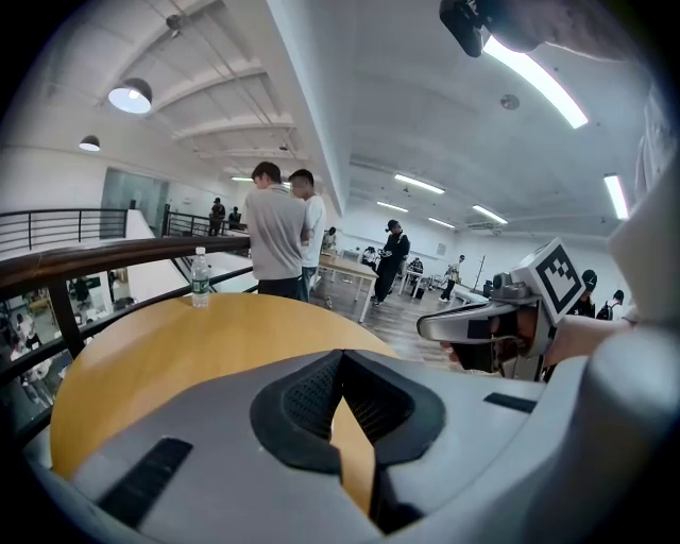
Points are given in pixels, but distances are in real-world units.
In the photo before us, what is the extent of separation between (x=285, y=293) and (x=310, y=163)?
5.04 meters

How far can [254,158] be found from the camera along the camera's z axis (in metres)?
4.56

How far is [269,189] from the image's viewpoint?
96.2cm

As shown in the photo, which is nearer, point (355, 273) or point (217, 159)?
point (355, 273)

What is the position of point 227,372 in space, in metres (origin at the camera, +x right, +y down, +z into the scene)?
(-0.278, 0.247, 0.307)

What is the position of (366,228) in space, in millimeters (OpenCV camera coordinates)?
(940, -1638, 5923)

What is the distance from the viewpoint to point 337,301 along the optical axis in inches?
118.15

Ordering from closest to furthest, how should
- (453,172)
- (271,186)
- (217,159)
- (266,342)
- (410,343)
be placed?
1. (266,342)
2. (271,186)
3. (410,343)
4. (453,172)
5. (217,159)

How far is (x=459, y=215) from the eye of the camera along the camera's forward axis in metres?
5.68

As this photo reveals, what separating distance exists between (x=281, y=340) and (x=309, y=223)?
35.72 inches

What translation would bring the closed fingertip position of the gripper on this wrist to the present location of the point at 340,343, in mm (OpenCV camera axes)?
(-11, 209, 448)

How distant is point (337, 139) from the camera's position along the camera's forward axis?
6.953 ft

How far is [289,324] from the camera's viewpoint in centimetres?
59.3

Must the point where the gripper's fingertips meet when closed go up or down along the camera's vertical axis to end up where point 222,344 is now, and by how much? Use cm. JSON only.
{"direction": "down", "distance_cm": 16.0}

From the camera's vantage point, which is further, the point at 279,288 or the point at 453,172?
the point at 453,172

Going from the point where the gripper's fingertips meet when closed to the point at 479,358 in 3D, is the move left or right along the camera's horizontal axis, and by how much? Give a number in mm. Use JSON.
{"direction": "right", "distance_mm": 160}

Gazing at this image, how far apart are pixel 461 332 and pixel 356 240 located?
5.96 m

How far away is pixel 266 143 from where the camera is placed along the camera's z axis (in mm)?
3841

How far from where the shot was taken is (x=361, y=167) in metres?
4.24

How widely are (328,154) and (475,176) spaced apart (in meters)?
3.97

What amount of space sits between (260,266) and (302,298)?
1.760ft

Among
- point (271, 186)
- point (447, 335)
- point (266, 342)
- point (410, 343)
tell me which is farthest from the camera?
point (410, 343)

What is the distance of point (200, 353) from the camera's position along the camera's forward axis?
1.048ft

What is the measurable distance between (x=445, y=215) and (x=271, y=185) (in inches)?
270.73

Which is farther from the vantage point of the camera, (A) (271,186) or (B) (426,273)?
(B) (426,273)

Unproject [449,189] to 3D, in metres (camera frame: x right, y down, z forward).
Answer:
(3.499, -2.660, 4.255)

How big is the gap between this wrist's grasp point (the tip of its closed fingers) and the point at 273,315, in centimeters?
60.2
